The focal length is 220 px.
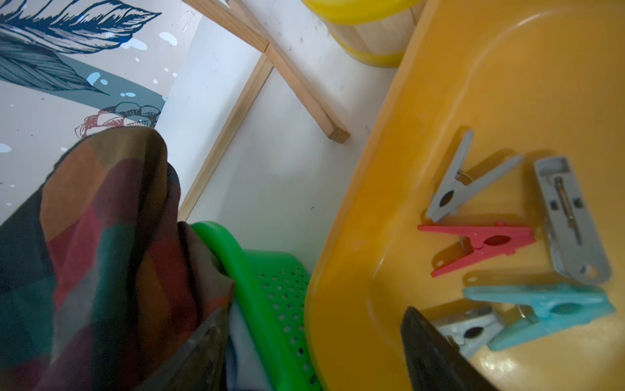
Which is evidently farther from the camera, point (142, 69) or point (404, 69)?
point (142, 69)

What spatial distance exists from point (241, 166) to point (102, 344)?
0.215 metres

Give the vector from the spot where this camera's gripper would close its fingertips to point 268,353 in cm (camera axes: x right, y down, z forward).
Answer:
(-2.3, 2.2, 1.2)

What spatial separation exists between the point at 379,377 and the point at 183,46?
0.553m

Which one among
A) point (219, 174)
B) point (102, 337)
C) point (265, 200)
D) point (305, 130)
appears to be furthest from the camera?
point (219, 174)

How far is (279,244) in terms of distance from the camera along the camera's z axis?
239mm

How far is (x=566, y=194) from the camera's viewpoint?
0.103 metres

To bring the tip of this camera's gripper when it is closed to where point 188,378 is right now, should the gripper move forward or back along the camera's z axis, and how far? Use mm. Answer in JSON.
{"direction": "back", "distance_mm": 27}

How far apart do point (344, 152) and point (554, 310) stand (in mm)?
155

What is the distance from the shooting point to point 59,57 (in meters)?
0.370

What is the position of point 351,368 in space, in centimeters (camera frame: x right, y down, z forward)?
(2.4, 10.2, 13.7)

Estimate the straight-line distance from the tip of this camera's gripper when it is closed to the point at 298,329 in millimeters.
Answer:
49

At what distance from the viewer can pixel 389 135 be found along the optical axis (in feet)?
0.380

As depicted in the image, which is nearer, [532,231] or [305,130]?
[532,231]

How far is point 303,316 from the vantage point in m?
0.145

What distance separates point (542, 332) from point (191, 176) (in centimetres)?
42.3

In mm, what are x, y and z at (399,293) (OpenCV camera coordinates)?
(63, 68, 161)

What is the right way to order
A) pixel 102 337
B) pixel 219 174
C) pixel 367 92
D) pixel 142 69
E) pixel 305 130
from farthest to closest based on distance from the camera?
1. pixel 142 69
2. pixel 219 174
3. pixel 305 130
4. pixel 367 92
5. pixel 102 337

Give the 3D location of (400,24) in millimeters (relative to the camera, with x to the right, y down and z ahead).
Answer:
(52, -93, 130)

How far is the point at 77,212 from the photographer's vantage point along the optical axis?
0.389 ft

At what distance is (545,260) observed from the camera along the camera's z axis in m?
0.116

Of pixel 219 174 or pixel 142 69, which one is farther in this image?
pixel 142 69

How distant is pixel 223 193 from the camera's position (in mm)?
307

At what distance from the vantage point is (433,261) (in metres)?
0.148

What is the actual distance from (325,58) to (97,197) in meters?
0.201

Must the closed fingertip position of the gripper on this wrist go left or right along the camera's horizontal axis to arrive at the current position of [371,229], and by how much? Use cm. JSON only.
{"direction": "right", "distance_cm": 4.0}

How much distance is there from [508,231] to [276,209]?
0.193 m
